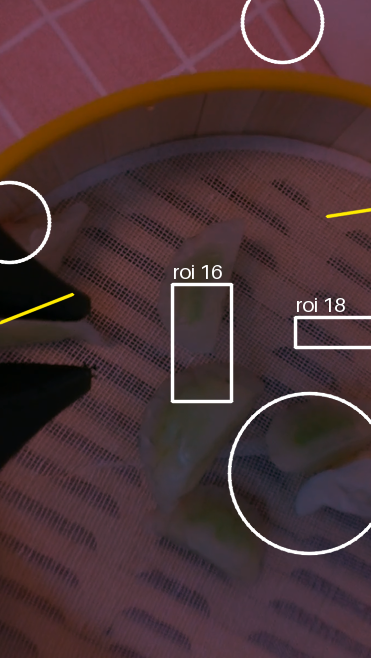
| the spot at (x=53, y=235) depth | 15.9 centimeters. |
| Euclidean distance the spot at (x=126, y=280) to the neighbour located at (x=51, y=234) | 2.8 centimeters. |
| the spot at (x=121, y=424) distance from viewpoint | 16.7 centimeters. |
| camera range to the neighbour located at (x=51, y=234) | 15.9 centimeters. |
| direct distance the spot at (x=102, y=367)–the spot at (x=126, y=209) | 5.3 centimeters. |
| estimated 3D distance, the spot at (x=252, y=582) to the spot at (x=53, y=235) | 13.4 centimeters. |
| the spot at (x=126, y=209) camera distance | 16.4 centimeters. |
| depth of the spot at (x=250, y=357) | 17.3 centimeters. |
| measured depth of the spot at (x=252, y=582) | 17.0 centimeters. |
